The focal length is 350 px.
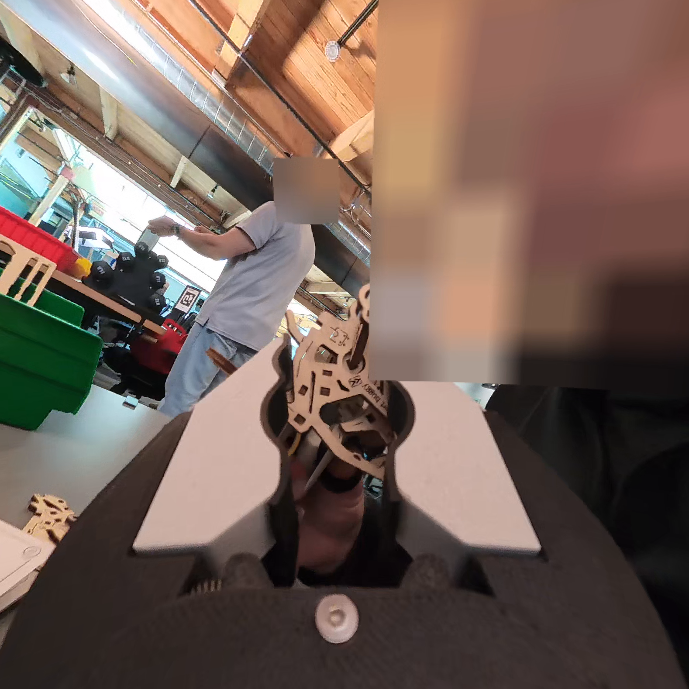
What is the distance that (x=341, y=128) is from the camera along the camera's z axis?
390.4 centimetres

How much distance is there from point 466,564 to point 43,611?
2.68 inches

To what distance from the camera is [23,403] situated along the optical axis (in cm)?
29.4

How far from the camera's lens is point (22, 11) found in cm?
309.3

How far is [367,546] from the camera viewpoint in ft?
0.884

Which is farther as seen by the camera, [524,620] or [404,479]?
[404,479]

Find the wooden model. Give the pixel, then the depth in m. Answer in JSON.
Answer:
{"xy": [335, 397], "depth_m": 0.134}

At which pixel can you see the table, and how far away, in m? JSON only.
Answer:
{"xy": [11, 449], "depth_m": 0.261}

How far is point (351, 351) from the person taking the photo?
0.140 m

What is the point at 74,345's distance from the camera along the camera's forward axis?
0.992ft

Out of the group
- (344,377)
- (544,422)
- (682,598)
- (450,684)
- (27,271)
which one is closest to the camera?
(450,684)

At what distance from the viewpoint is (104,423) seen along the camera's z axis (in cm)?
41.1

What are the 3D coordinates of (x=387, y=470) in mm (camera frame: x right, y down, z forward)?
(9, 28, 74)

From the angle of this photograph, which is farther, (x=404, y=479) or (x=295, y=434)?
(x=295, y=434)

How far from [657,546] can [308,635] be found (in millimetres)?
234

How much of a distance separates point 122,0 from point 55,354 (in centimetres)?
398.5

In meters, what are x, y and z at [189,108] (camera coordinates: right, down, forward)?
(-1.547, -2.292, 3.686)

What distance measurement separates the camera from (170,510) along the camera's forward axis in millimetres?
64

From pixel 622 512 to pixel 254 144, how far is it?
159.56 inches
